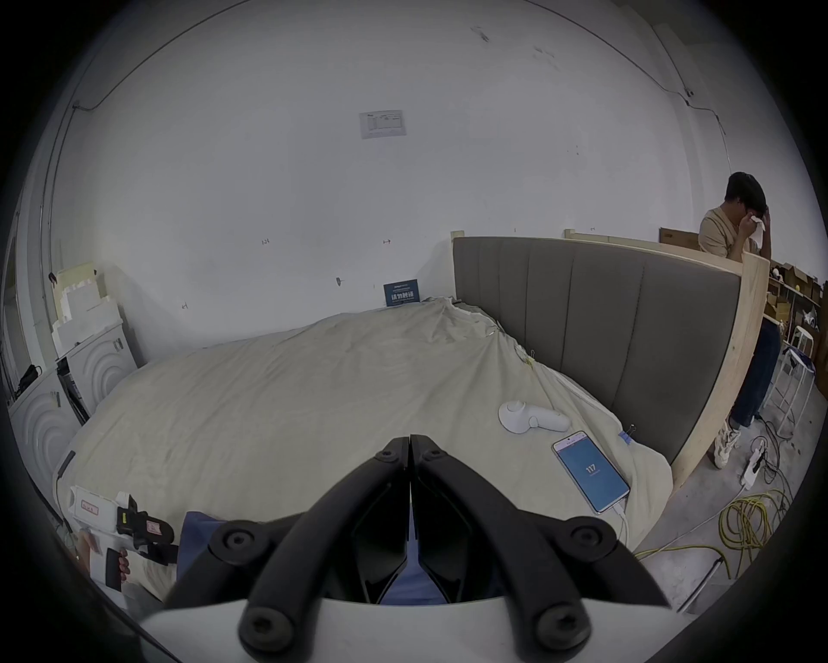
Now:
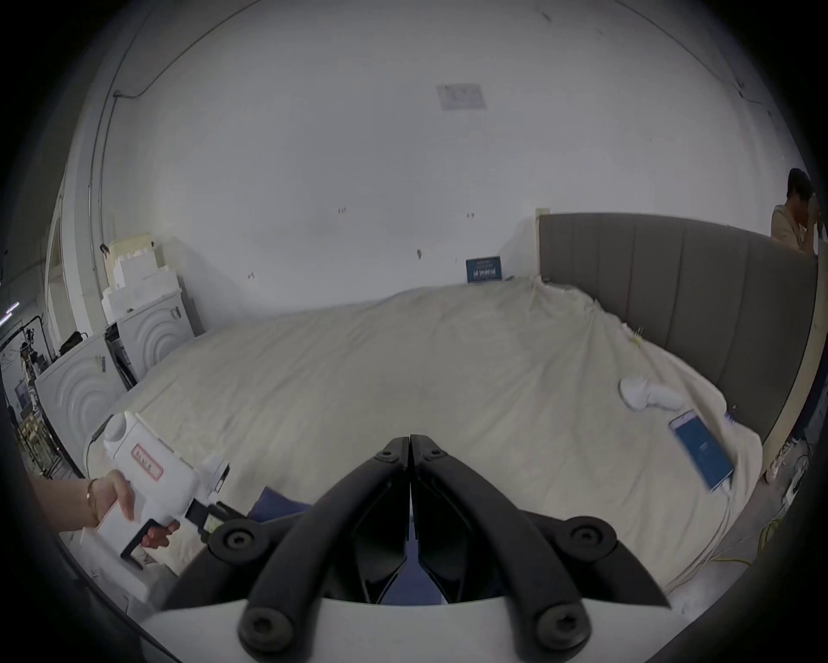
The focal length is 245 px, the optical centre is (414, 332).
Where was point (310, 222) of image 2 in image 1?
[236, 252]
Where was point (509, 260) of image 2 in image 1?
[426, 282]
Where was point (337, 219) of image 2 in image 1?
[261, 250]
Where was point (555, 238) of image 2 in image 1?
[465, 260]
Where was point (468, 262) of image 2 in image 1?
[387, 286]
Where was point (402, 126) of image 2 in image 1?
[323, 155]
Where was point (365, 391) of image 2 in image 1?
[274, 423]
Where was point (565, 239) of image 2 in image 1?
[473, 262]
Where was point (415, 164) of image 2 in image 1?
[334, 193]
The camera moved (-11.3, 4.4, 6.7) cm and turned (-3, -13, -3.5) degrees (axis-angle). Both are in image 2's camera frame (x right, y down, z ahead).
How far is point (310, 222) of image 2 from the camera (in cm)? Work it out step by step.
Match in image 1: (236, 252)
Lens distortion: too large to triangulate
Depth ≈ 107.7 cm
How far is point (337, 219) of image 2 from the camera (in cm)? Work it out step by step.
Match in image 1: (261, 250)
Lens distortion: too large to triangulate
Depth ≈ 107.4 cm
